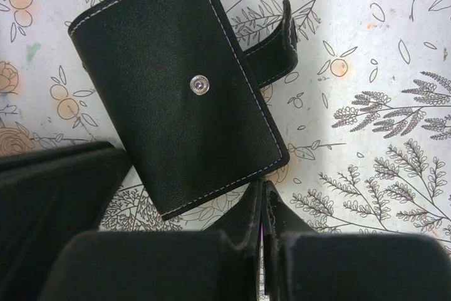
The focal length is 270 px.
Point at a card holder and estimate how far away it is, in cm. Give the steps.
Pixel: (174, 74)
Opposite edges: (112, 121), (295, 36)
Span in the image = √((295 - 112)² + (121 - 36)²) = 202 px
Physical span ≈ 10.1 cm
Distance from the camera = focal length × physical span / span in the image = 270 × 10.1 / 202 = 13.5 cm
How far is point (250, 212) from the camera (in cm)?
9.7
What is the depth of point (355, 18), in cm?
14.0
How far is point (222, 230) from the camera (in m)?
0.079
